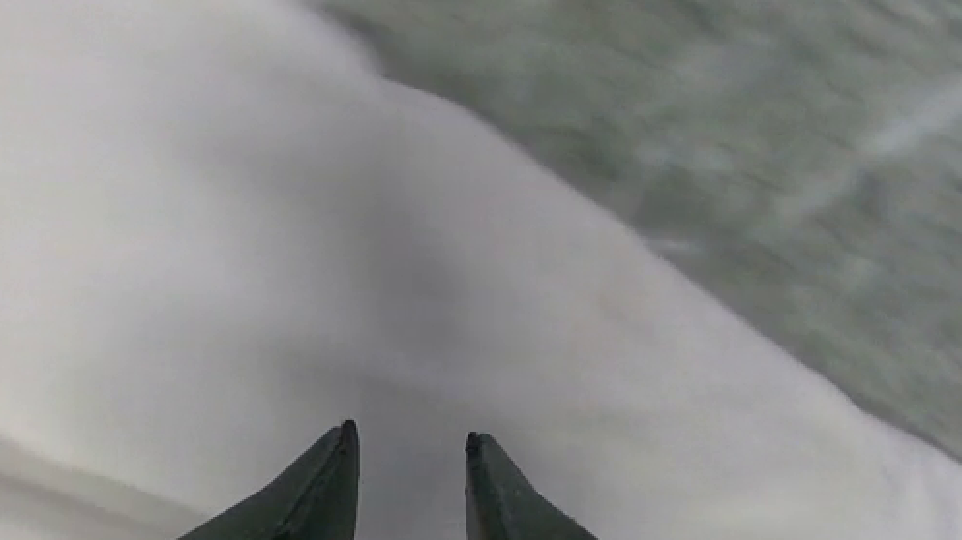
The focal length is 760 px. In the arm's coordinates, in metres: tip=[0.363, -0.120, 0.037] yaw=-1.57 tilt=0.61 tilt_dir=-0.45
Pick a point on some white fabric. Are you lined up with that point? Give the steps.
White fabric: pixel (148, 237)
Spot straight below the gripper: (381, 396)
Offset right in the image ≈ -0.046 m
Offset up in the image ≈ 0.039 m
Image right, in the arm's axes = (cos(yaw), sin(yaw)) = (cos(-1.57), sin(-1.57)) = (0.001, -1.000)
Image up, in the arm's axes = (-sin(yaw), cos(yaw)) = (1.000, 0.001)
Move = offset right × image right + offset up × image up = -0.046 × (0.001, -1.000) + 0.039 × (1.000, 0.001) = (0.039, 0.046) m
Goal = tip + move = (0.363, -0.120) + (0.039, 0.046) = (0.402, -0.074) m
Distance to move = √(0.039² + 0.046²) = 0.060 m
Lined up (within 0.02 m)? 0.060 ≥ 0.02, so no
